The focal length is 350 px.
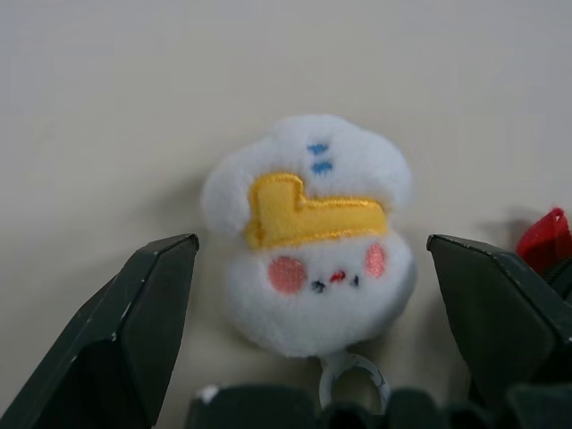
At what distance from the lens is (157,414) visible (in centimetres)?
7.0

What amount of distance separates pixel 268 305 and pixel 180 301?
0.067 feet

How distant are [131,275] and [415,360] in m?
0.08

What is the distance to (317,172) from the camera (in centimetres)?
8.9

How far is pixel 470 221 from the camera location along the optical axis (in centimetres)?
11.7

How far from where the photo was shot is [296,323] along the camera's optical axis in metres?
0.08

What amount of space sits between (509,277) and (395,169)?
0.04 m

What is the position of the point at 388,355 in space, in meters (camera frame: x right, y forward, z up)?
(0.028, 0.096, -0.038)

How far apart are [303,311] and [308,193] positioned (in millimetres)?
29

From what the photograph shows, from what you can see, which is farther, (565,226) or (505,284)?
(565,226)

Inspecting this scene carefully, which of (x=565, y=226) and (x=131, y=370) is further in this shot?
(x=565, y=226)

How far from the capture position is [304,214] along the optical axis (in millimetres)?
86

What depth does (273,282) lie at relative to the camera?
0.277ft

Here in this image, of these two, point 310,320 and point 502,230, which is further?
point 502,230

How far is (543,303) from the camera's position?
0.06 metres

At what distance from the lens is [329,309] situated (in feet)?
0.27

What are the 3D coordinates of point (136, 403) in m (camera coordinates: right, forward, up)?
(-0.027, 0.063, -0.034)
